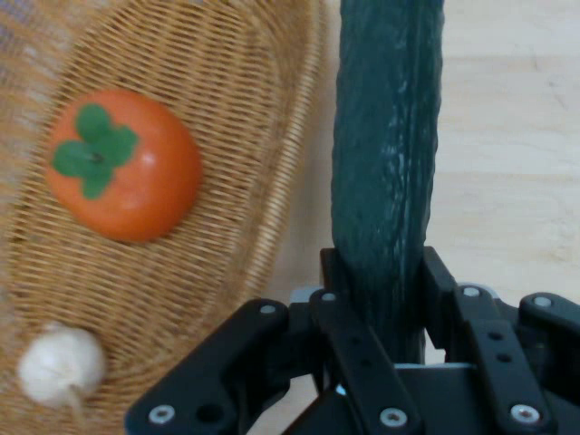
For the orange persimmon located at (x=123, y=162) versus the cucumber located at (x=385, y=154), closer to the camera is the cucumber.
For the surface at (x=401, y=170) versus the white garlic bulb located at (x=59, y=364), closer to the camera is the surface at (x=401, y=170).
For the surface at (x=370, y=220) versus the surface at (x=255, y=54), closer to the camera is the surface at (x=370, y=220).
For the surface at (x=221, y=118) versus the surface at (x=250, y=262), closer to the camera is the surface at (x=250, y=262).
